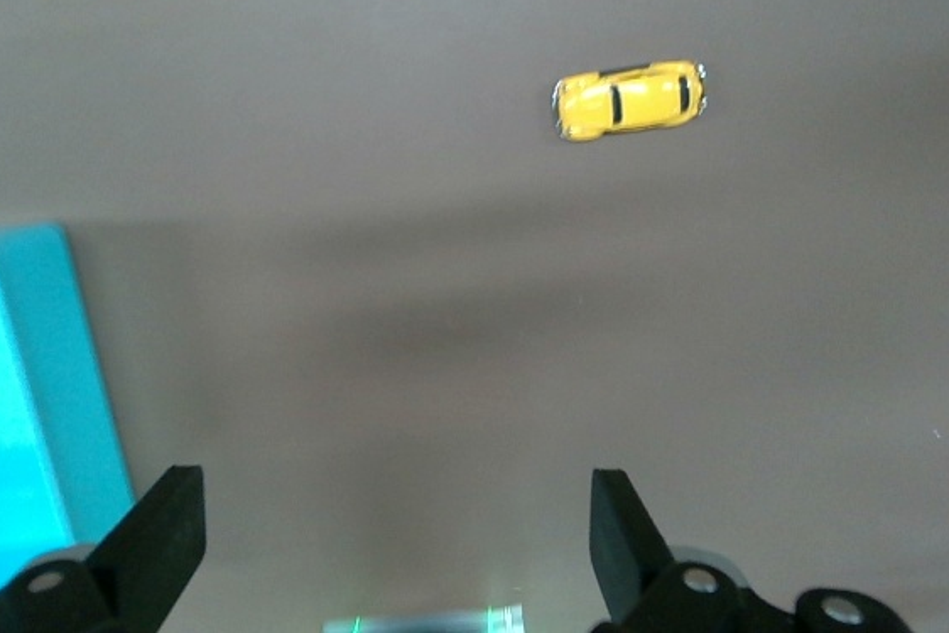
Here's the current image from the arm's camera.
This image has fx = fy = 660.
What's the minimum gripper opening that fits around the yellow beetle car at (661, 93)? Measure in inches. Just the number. 1.9
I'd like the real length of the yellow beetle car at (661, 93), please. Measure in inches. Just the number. 4.3
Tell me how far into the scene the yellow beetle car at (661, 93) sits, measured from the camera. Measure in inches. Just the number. 18.5
